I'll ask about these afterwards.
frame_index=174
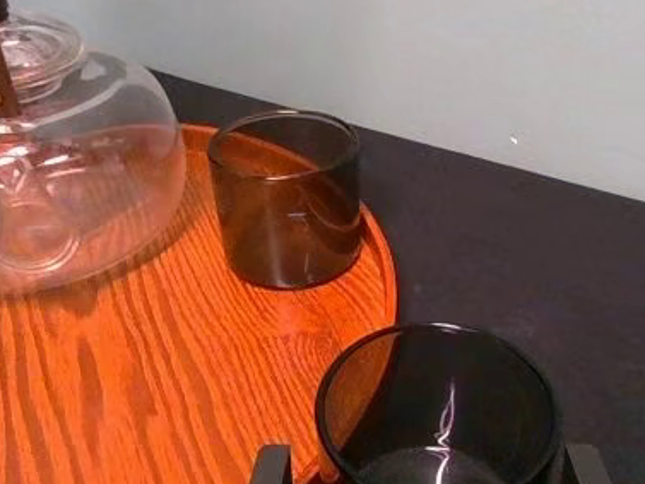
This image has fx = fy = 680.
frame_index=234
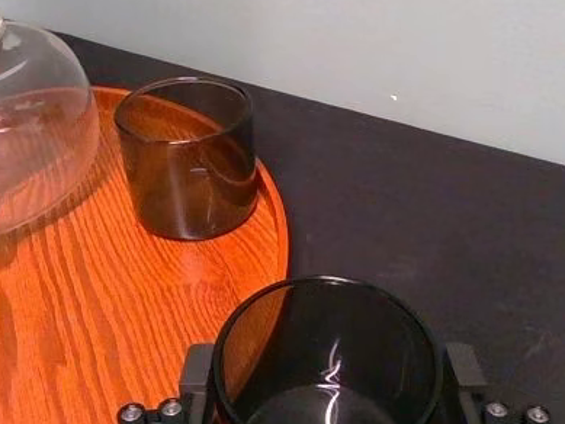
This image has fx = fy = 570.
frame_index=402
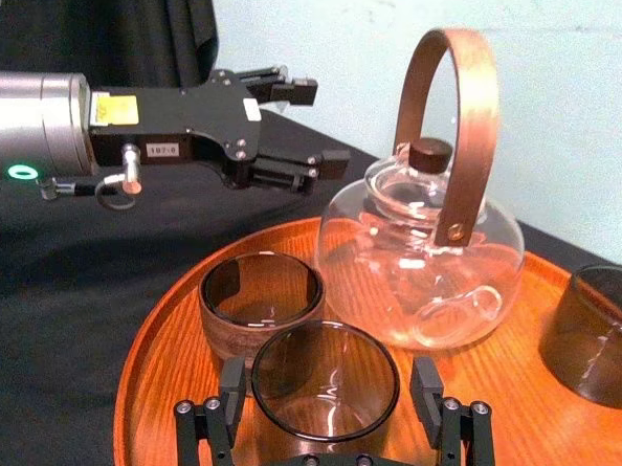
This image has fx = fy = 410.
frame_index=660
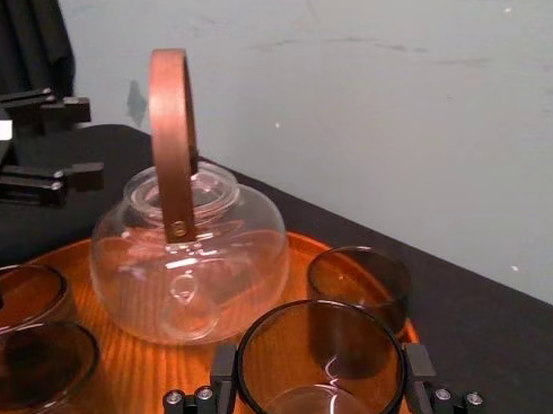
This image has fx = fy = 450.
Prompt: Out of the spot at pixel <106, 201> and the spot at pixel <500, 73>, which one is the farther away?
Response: The spot at pixel <106, 201>

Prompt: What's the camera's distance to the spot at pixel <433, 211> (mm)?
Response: About 403 mm

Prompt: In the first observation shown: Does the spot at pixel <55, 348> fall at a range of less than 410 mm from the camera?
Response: Yep

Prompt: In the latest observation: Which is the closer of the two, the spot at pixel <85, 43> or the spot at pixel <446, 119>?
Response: The spot at pixel <446, 119>

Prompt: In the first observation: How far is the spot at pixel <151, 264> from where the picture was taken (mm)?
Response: About 329 mm

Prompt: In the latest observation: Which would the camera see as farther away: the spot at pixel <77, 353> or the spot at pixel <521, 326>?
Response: The spot at pixel <521, 326>

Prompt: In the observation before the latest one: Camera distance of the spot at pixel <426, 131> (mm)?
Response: About 504 mm

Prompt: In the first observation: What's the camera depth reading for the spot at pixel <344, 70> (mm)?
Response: About 456 mm

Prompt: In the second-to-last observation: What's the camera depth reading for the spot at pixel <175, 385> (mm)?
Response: About 239 mm

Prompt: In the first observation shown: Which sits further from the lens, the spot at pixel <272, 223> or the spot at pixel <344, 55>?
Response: The spot at pixel <344, 55>

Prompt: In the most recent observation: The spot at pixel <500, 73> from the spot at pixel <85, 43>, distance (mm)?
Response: About 760 mm

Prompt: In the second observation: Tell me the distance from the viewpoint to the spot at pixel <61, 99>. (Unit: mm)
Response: About 292 mm

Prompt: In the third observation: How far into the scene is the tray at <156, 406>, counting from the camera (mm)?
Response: About 227 mm

